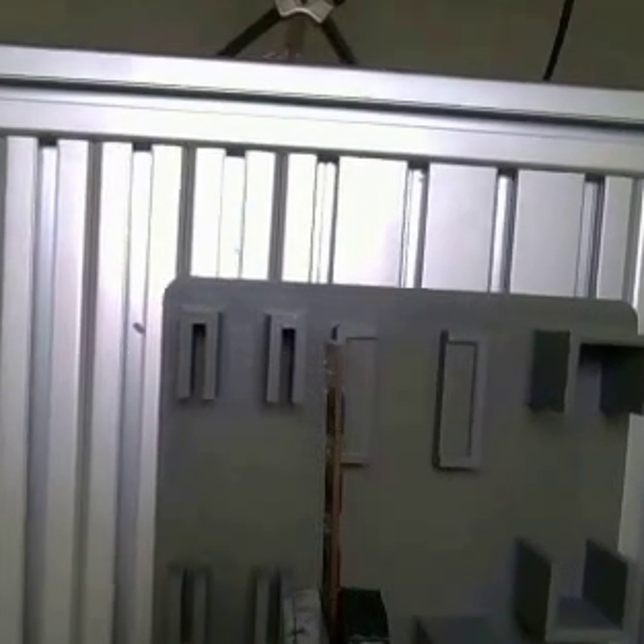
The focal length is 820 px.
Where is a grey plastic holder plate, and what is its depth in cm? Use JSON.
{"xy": [490, 402], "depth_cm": 35.3}
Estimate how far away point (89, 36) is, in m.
1.113
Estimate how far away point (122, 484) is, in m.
0.358
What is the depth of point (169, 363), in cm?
34.6
